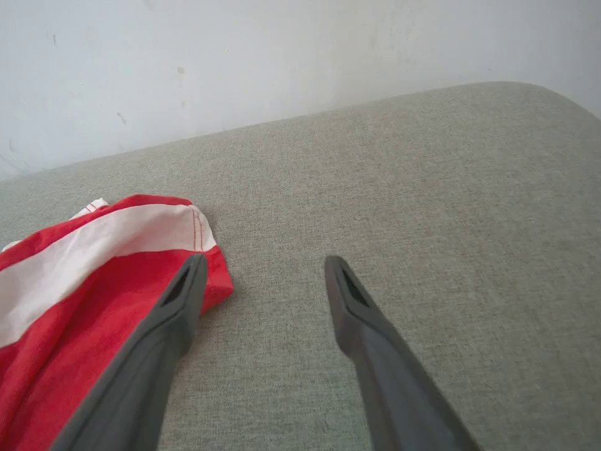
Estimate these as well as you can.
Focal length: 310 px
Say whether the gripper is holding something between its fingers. No, nothing is between them.
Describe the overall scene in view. A red and white striped cloth lies crumpled at the left on a grey, fabric-like surface. A pale, slightly marked wall runs behind it. Two dark gripper fingers reach in from the bottom edge, with a gap between them.
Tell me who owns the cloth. The photo can't tell me that.
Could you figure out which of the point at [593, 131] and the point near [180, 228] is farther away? point at [593, 131]
